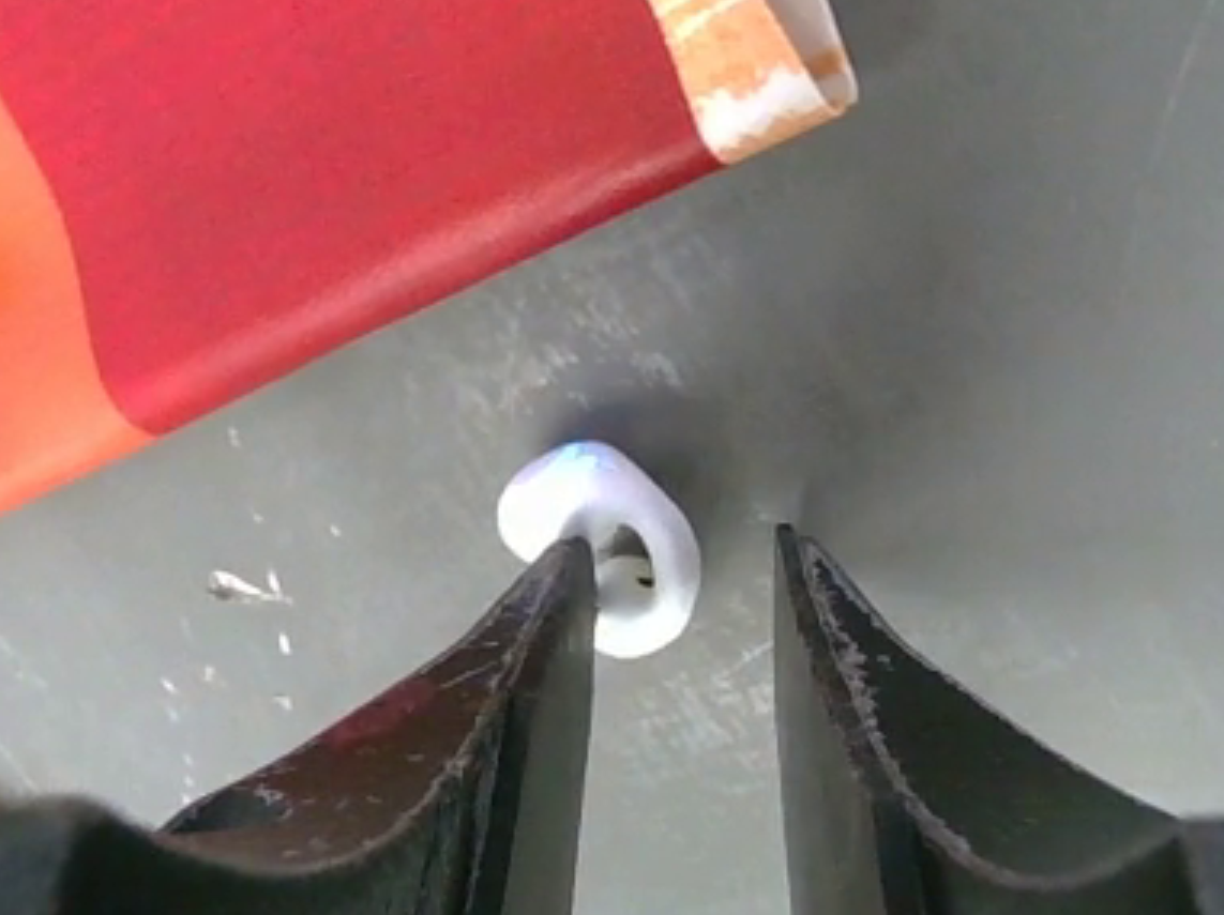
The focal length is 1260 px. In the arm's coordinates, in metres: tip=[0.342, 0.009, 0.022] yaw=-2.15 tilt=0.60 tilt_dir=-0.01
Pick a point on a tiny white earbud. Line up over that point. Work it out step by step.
Tiny white earbud: pixel (583, 492)
Spot straight below the gripper: (693, 551)
Error right in the image ≈ -0.014 m
Error up in the image ≈ 0.007 m
Image right, in the arm's axes = (cos(yaw), sin(yaw)) = (cos(-2.15), sin(-2.15)) = (-0.547, -0.837)
Image up, in the arm's axes = (-sin(yaw), cos(yaw)) = (0.837, -0.547)
Move = error right × image right + error up × image up = -0.014 × (-0.547, -0.837) + 0.007 × (0.837, -0.547) = (0.014, 0.008) m
Target = tip + move = (0.342, 0.009) + (0.014, 0.008) = (0.356, 0.017) m
Length of the move = √(0.014² + 0.008²) = 0.016 m
Lined up to begin with (within 0.02 m)? 0.016 < 0.02, so yes
